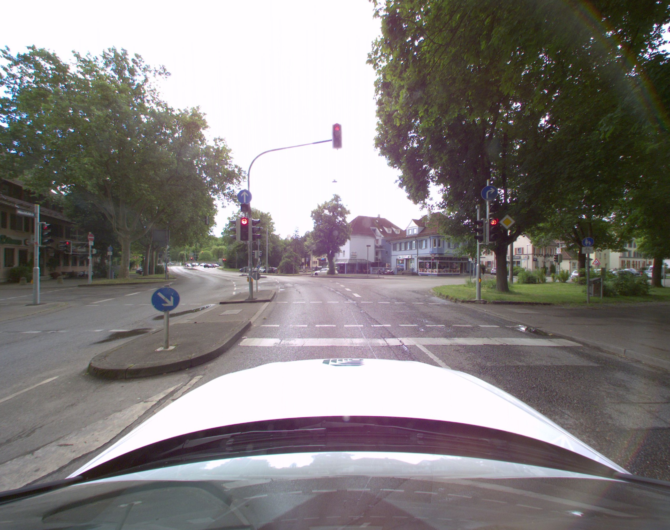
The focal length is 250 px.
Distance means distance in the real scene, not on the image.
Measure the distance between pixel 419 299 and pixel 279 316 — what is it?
6.92m

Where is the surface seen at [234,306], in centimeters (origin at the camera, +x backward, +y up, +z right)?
(-964, -161, -404)

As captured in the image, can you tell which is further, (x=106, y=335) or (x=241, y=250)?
(x=241, y=250)

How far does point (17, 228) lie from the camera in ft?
72.1

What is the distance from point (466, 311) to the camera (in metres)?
8.33

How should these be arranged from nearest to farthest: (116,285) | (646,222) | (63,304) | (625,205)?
(63,304) → (646,222) → (625,205) → (116,285)

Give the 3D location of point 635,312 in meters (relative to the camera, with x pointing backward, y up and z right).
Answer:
(-8.93, -1.71, 10.54)

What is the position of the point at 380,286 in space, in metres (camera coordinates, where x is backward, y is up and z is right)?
(-18.46, -1.70, 2.98)

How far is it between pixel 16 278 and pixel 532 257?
235 ft

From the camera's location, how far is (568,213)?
70.8 feet

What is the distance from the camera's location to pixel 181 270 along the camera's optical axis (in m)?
66.4

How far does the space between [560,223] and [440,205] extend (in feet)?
43.2

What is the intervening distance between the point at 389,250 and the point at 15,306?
57.6 metres

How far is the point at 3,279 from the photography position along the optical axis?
20.6 m

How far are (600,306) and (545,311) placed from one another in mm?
4189

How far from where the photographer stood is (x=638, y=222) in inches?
583

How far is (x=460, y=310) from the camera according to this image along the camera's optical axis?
29.0 feet

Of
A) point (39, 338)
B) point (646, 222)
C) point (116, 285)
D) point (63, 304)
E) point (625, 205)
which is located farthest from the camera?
point (116, 285)

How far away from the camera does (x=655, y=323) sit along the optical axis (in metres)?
6.76

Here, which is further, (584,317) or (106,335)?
(584,317)

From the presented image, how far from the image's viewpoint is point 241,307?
899 cm

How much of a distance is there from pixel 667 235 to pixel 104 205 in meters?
43.2

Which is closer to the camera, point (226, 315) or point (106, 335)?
point (106, 335)
